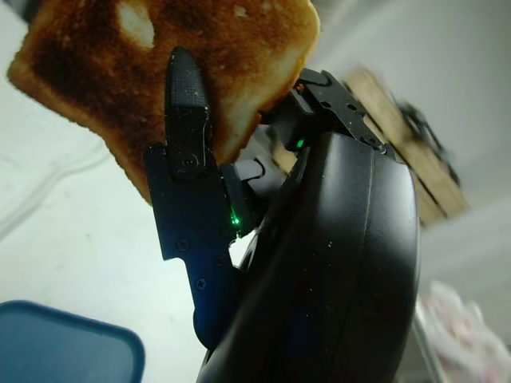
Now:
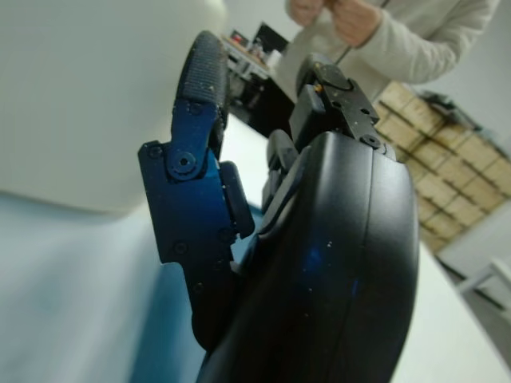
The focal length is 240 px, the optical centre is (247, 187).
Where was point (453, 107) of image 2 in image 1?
[422, 123]
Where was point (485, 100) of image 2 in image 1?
[454, 123]
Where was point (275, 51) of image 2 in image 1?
hidden
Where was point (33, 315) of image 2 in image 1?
out of view
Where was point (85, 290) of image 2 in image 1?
out of view
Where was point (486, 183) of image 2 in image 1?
[432, 200]
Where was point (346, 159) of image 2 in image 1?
on the gripper
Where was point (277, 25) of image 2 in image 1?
out of view
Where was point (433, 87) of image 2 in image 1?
[412, 99]
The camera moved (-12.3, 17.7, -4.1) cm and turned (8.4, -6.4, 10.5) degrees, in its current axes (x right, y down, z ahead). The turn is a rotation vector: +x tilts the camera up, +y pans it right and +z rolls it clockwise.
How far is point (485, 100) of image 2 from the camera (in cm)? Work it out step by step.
Same point in image 1: (454, 123)
Lens distortion: too large to triangulate
Estimated depth ≈ 283.7 cm
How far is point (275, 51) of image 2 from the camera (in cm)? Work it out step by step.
Same point in image 1: hidden, so can't triangulate
Estimated depth ≈ 349.1 cm
